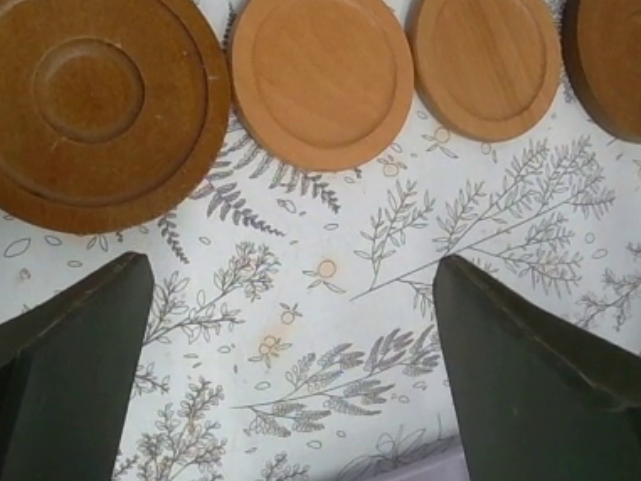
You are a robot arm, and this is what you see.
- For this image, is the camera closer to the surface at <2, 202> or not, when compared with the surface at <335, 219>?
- yes
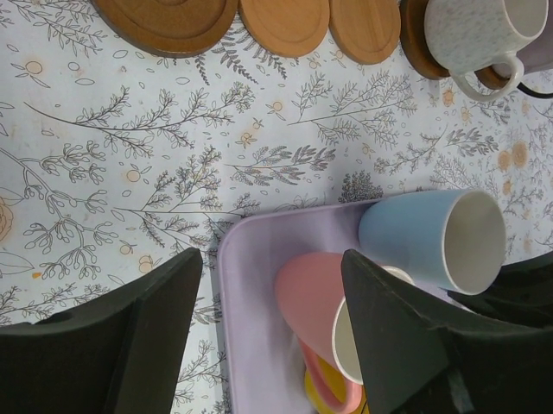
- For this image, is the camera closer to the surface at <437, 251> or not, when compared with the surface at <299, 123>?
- yes
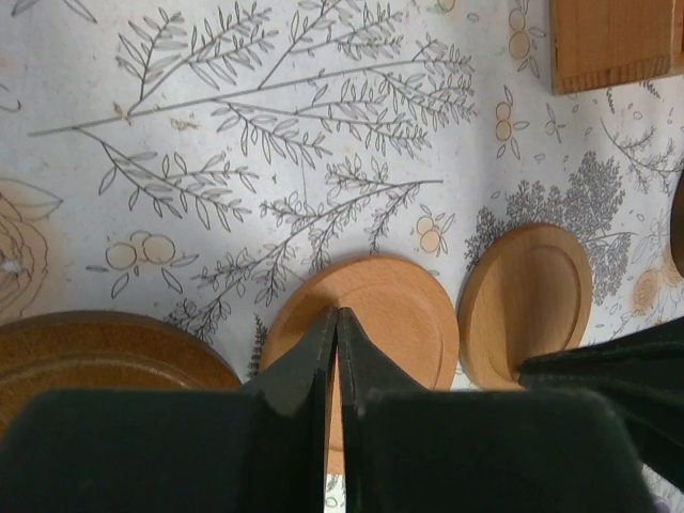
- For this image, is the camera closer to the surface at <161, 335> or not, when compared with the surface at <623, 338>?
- yes
